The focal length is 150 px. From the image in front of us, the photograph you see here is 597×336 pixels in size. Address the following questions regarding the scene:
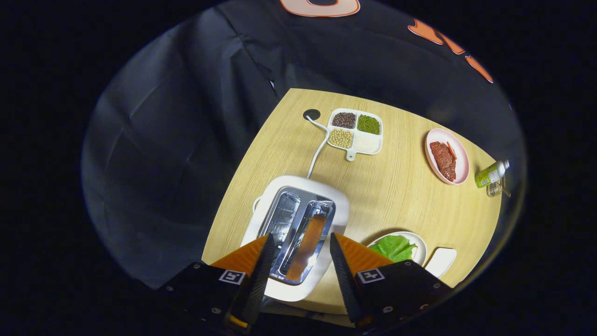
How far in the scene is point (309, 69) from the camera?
0.569m

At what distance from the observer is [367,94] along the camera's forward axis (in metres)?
0.532

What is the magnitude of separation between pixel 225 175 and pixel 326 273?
0.757 m

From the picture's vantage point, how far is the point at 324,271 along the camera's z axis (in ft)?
0.511

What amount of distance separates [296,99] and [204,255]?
0.707 m

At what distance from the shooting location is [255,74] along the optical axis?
1.904ft

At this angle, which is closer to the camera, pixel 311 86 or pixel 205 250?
pixel 205 250

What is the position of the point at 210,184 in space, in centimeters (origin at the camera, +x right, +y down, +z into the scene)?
(-49.1, 6.0, 70.4)

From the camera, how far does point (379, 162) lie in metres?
0.366

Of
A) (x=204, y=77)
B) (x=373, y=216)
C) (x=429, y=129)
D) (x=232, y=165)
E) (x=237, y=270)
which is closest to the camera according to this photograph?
(x=237, y=270)

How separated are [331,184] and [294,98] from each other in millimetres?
409

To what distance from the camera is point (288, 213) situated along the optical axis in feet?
0.667

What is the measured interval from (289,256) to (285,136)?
1.239ft

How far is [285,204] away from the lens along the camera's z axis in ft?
0.685

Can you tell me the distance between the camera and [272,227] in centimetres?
20.1

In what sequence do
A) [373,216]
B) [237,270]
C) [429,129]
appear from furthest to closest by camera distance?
[429,129], [373,216], [237,270]

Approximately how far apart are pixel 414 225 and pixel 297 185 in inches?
12.66

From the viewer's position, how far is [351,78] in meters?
0.492

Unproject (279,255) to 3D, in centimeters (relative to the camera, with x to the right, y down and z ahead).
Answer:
(-3.3, 12.7, 17.8)

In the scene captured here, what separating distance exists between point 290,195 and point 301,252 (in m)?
0.091

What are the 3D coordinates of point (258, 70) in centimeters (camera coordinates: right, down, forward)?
(-22.2, -59.0, 56.5)

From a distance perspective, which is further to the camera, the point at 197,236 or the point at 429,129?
the point at 197,236

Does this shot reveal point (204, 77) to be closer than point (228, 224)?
No
